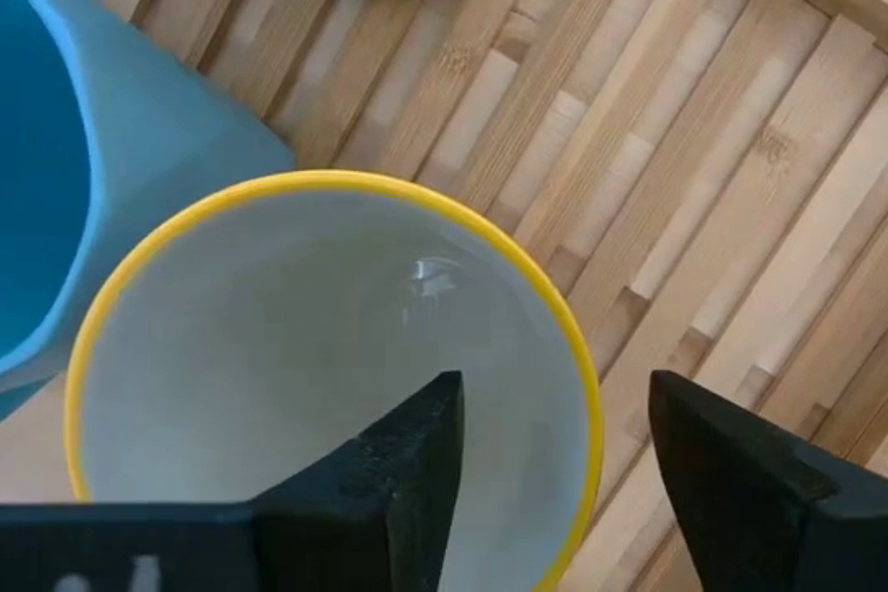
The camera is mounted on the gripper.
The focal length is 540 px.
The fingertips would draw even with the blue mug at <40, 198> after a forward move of 6.7 cm.
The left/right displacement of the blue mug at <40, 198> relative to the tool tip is 15.6 cm left.
